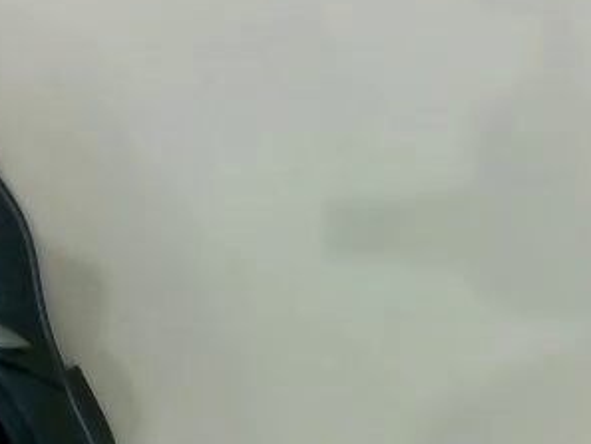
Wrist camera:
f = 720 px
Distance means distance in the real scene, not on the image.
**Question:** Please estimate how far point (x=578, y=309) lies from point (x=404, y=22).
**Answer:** 178 millimeters

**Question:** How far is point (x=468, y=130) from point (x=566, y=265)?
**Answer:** 89 millimeters

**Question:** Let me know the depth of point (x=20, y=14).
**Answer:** 374 millimeters

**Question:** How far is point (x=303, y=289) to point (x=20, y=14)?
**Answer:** 220 millimeters

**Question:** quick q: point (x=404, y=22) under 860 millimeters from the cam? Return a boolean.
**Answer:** true

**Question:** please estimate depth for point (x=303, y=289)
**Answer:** 383 millimeters

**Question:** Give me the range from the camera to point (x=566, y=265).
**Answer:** 367 millimeters

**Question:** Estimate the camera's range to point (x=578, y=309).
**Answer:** 370 millimeters

